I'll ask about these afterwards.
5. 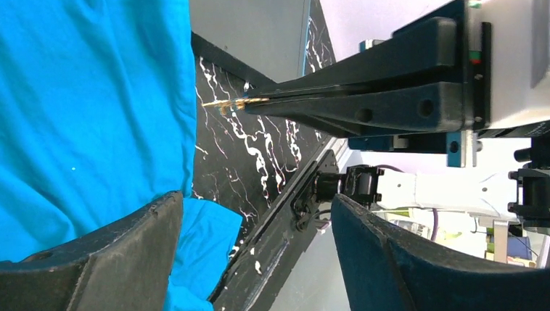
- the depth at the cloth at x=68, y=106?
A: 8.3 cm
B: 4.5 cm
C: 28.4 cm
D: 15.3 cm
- C: 28.4 cm
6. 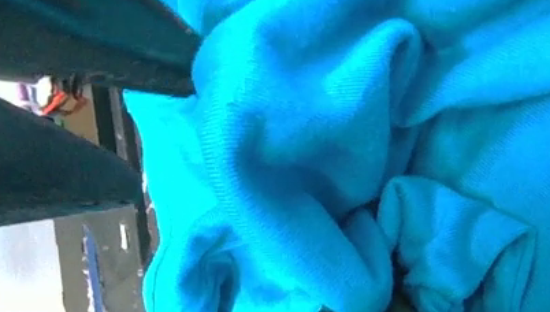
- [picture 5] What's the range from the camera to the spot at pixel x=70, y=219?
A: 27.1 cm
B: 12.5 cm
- A: 27.1 cm
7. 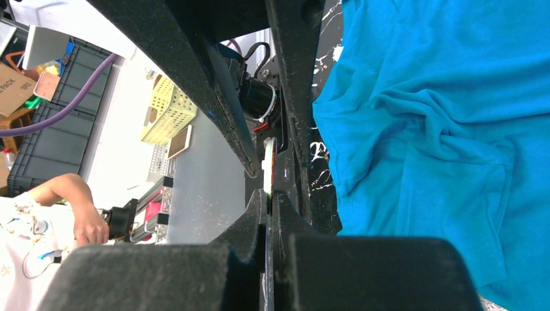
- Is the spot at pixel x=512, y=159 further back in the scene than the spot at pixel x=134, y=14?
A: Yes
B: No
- A: Yes
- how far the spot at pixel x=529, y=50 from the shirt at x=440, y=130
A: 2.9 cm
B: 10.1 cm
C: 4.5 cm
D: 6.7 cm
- B: 10.1 cm
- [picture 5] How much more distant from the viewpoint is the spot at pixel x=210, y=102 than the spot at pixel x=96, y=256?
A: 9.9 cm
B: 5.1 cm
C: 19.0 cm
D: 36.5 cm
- D: 36.5 cm
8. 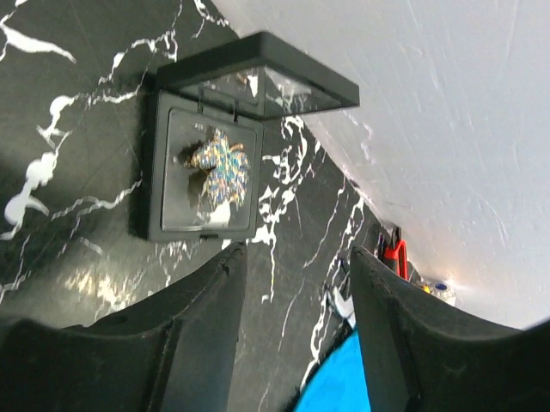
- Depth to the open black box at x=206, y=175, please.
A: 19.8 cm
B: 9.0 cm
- A: 19.8 cm
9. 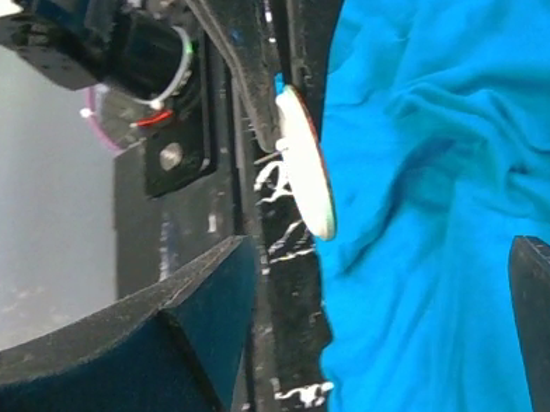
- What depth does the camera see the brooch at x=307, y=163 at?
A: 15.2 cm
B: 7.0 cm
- A: 15.2 cm
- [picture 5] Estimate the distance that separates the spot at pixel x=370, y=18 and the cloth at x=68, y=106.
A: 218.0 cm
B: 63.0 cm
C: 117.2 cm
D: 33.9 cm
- B: 63.0 cm
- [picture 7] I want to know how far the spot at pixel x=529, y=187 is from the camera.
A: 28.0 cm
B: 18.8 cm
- B: 18.8 cm
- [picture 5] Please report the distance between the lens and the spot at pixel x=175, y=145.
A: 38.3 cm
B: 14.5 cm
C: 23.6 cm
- A: 38.3 cm
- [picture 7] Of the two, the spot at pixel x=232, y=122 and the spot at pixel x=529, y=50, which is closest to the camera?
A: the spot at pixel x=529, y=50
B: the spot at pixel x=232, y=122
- B: the spot at pixel x=232, y=122
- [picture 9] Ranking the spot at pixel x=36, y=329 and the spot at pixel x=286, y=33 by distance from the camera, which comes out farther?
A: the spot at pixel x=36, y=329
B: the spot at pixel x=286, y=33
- A: the spot at pixel x=36, y=329
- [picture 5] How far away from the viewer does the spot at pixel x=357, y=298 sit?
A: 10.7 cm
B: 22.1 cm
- A: 10.7 cm
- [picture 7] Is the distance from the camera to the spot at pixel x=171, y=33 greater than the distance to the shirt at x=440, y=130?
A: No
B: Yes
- A: No
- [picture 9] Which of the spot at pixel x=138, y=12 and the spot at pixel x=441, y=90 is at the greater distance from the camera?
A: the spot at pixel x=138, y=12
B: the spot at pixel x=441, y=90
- A: the spot at pixel x=138, y=12
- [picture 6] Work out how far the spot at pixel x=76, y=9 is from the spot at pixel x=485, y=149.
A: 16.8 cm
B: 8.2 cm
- B: 8.2 cm
